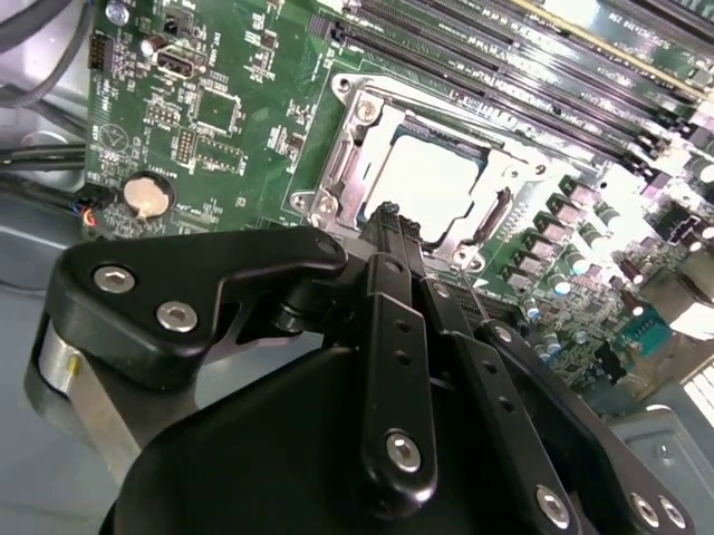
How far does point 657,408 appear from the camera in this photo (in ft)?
0.746

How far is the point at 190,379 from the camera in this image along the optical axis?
7.3 cm

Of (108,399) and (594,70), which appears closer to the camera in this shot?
(108,399)

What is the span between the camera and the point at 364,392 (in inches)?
2.77

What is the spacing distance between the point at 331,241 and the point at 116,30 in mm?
130

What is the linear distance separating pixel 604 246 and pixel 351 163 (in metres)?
0.127

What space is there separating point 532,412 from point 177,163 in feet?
0.569

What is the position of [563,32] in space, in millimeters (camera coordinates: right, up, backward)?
(78, 87, -163)

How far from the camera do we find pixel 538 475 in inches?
2.70

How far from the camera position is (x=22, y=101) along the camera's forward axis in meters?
0.198

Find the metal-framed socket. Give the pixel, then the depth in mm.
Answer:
[347, 167], 191 mm

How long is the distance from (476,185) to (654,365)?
14.9 centimetres

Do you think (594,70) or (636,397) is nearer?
(594,70)

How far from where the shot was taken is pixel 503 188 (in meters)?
0.200

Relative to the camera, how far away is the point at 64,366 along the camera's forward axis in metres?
0.073

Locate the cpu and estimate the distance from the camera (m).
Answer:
(430,180), 0.191 m

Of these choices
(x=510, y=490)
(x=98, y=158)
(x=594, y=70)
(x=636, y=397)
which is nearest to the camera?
(x=510, y=490)

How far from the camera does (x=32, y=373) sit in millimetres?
79

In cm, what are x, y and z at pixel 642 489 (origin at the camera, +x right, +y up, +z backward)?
(5.3, -4.2, -8.1)
